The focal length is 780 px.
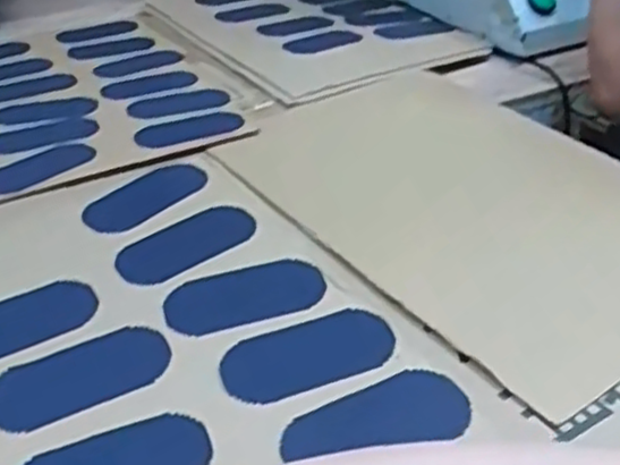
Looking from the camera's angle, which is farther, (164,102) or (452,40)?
(452,40)

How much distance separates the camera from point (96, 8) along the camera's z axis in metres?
1.365

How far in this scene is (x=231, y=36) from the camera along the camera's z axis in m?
1.240

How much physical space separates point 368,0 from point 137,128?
0.575 m

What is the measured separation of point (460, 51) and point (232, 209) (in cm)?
56.7

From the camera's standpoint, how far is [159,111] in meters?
1.000

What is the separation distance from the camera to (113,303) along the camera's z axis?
0.652 metres

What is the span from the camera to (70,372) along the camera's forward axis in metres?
0.592

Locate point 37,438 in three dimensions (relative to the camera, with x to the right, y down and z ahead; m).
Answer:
(-0.189, 0.143, 0.546)

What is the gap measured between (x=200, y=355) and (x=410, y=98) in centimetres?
56.3

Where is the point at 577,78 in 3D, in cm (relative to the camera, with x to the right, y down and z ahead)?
(39.1, -22.5, 113.2)

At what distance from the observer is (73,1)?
1.406 m

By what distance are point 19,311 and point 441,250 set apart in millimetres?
472

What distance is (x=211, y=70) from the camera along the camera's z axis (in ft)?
3.628

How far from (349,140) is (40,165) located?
37.4 cm

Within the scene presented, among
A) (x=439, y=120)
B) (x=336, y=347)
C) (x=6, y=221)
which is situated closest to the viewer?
(x=336, y=347)

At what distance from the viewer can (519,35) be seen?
111.6 centimetres

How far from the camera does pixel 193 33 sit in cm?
126.1

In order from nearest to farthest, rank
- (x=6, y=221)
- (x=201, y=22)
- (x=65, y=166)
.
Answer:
(x=6, y=221), (x=65, y=166), (x=201, y=22)

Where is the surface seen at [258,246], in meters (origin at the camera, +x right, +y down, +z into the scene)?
(-0.045, 0.013, 0.695)

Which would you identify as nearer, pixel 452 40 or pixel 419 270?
pixel 419 270

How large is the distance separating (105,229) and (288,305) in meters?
0.208
